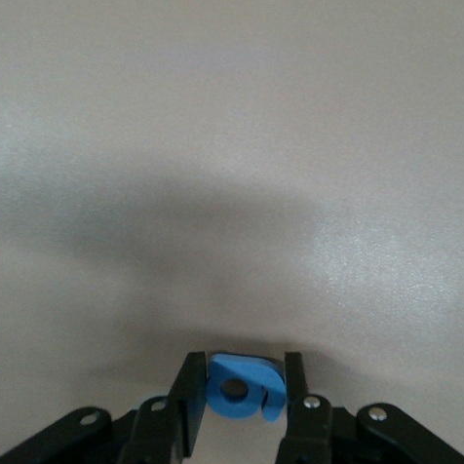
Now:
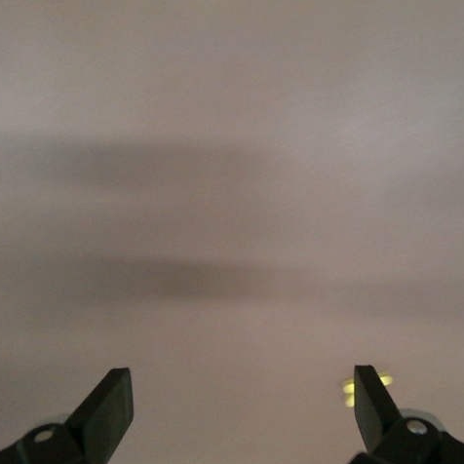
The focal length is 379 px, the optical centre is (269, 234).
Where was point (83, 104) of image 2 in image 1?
out of view
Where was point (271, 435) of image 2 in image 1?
out of view
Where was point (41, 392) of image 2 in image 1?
out of view
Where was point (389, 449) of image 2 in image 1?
on the gripper
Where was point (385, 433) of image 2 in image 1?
on the gripper
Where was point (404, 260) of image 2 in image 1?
out of view
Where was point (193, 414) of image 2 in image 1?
out of view
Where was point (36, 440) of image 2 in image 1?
on the gripper
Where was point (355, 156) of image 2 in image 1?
out of view
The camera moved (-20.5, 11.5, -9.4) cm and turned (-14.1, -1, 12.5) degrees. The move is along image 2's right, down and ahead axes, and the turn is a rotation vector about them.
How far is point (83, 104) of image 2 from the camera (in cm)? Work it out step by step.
Match in image 1: out of view, so can't triangulate
Estimated depth ≈ 25.9 cm
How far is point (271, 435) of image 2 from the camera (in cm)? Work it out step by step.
Match in image 1: out of view, so can't triangulate
Estimated depth ≈ 32.5 cm
